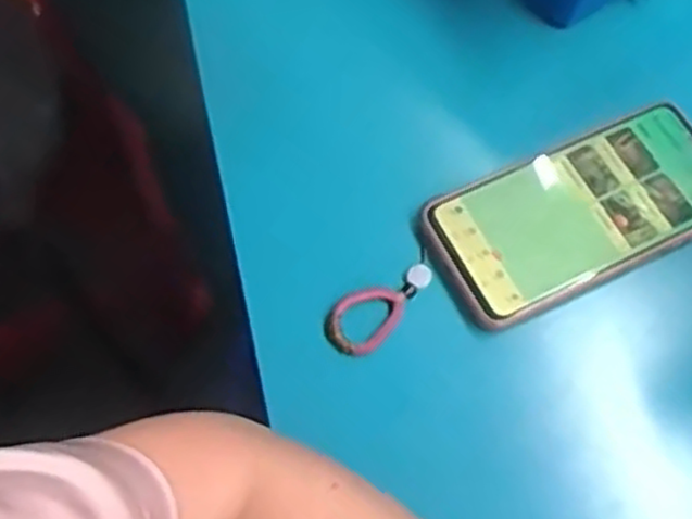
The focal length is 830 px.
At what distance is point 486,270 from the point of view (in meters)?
0.436

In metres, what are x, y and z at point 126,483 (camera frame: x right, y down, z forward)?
(-0.079, 0.081, 0.295)

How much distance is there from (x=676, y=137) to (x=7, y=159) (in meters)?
0.546

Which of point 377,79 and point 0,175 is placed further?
point 0,175

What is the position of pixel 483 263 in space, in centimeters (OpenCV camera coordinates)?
(7.3, 0.2, 43.8)

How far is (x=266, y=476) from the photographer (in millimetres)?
343

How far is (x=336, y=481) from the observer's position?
35.0 cm

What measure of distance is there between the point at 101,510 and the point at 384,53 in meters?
0.398

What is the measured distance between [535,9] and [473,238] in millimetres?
173

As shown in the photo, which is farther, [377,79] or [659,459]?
[377,79]

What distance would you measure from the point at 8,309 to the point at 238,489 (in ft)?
1.830

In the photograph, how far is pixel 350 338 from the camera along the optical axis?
42.6 cm

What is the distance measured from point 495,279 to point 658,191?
109 mm

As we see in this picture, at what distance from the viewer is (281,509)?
336mm

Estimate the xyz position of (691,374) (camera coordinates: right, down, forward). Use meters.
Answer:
(0.212, 0.070, 0.513)

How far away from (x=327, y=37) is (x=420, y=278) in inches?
8.75

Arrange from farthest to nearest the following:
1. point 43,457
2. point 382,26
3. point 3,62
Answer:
1. point 3,62
2. point 382,26
3. point 43,457

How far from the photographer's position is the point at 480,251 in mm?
441

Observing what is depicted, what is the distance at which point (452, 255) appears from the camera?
0.439m

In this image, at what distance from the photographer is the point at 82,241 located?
77.4cm

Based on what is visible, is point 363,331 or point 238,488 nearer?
point 238,488

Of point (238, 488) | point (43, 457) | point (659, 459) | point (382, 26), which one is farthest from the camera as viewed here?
point (382, 26)

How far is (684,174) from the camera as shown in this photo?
1.522 ft
